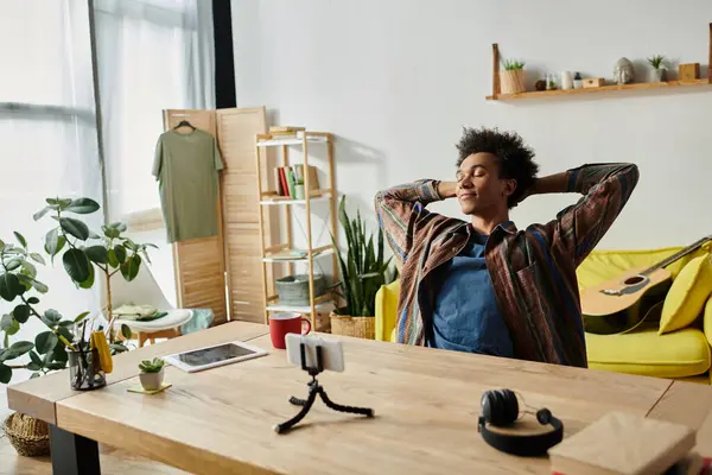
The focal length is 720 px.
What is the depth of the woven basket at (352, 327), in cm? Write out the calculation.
Opposite edges: (330, 323), (374, 328)
Real size parallel to the image plane ≈ 27.1 cm
Size in pixels = √((374 − 330)² + (328 − 323)²) = 44 px
Distance from the camera = focal length × real size ÷ size in pixels = 720 × 27.1 ÷ 44 = 443.5 cm
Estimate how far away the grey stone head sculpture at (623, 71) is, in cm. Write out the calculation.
Opposite edges: (623, 57), (623, 84)
Real size parallel to the image plane ≈ 14.2 cm
Size in pixels = 84 − 57 = 27 px
Distance from the camera = focal length × real size ÷ size in pixels = 720 × 14.2 ÷ 27 = 378.7 cm
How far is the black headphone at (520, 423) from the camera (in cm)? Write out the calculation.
Opposite edges: (481, 398), (562, 440)
Real size parallel to the image plane ≈ 14.7 cm
Size in pixels = √((562 − 481)² + (440 − 398)²) = 91 px
Distance from the camera = focal length × real size ÷ size in pixels = 720 × 14.7 ÷ 91 = 116.3 cm
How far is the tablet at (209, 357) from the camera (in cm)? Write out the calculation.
Opposite edges: (163, 359), (267, 351)
Real size parallel to the image plane ≈ 25.3 cm
Size in pixels = √((267 − 163)² + (359 − 351)²) = 104 px
Distance from the camera = focal length × real size ÷ size in pixels = 720 × 25.3 ÷ 104 = 175.2 cm
